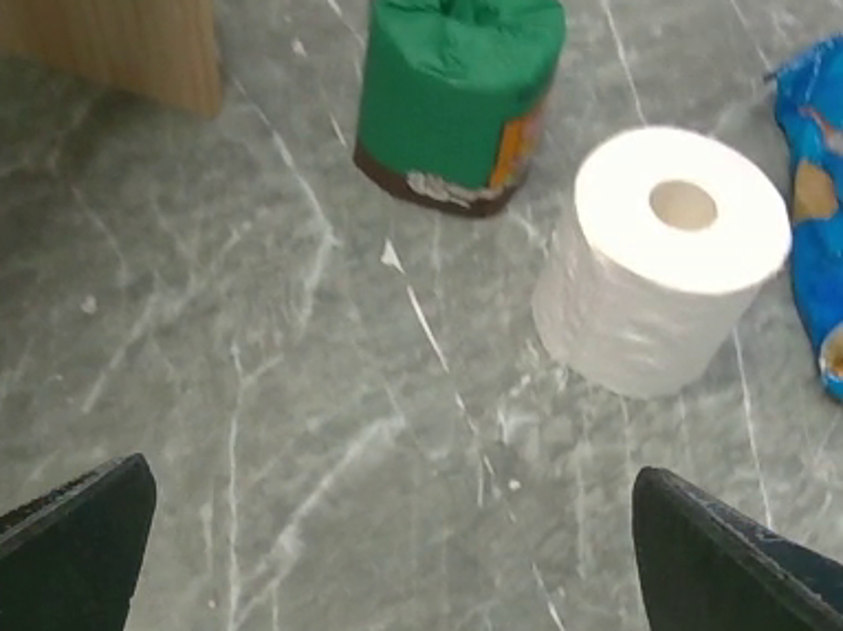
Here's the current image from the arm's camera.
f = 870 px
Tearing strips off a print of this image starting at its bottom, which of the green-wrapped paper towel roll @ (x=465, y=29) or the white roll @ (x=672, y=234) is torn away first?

the white roll

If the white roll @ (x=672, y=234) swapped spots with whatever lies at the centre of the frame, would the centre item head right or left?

right

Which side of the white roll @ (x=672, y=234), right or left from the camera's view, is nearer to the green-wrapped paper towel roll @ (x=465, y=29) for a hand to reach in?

left

